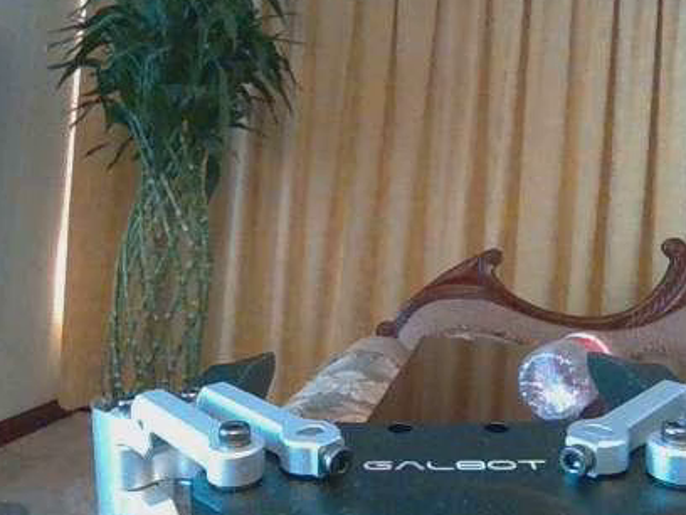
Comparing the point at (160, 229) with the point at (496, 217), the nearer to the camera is the point at (160, 229).
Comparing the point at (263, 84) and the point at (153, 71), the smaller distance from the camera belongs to the point at (153, 71).
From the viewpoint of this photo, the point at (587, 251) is 2.49 m away.
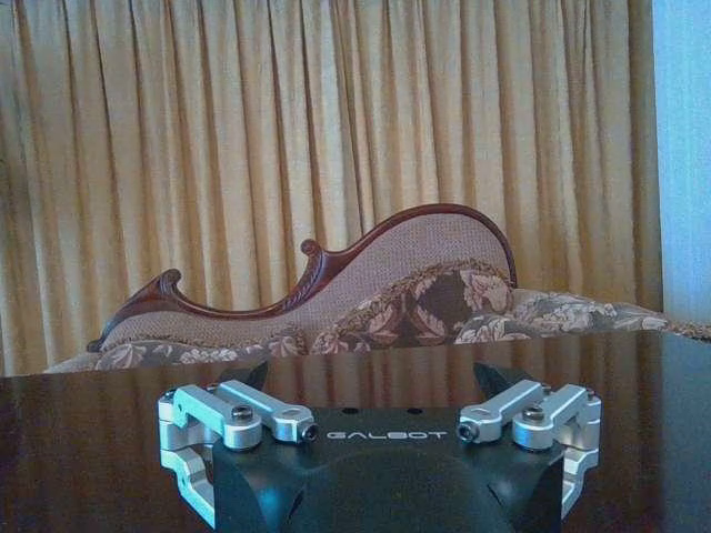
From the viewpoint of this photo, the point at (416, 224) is 1.71 m away.
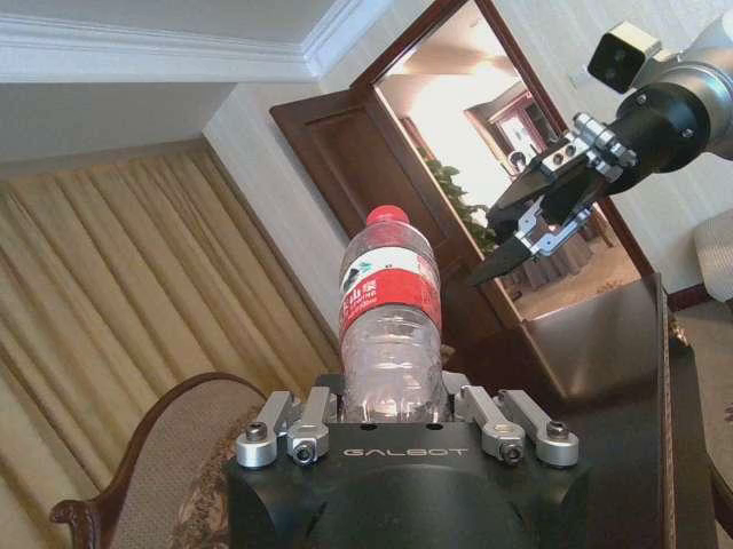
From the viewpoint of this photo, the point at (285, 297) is 3.05 m away.
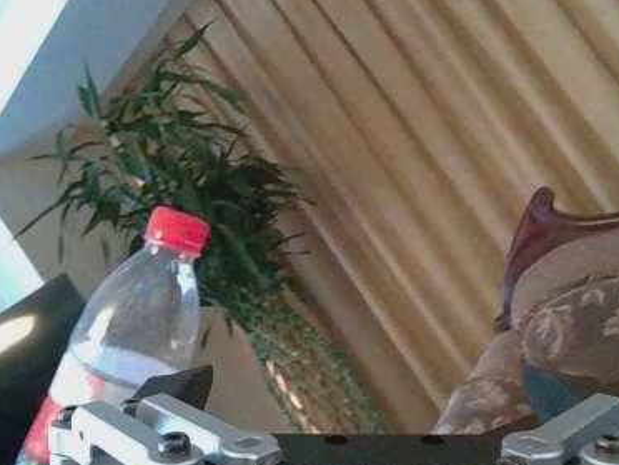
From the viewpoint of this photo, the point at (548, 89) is 2.18 m away.
